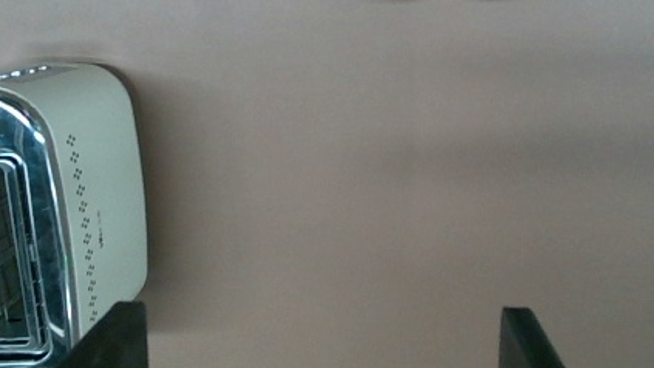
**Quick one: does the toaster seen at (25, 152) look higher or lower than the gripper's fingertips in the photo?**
higher

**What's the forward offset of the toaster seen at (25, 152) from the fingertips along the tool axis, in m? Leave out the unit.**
0.258

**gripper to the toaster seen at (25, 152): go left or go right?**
left

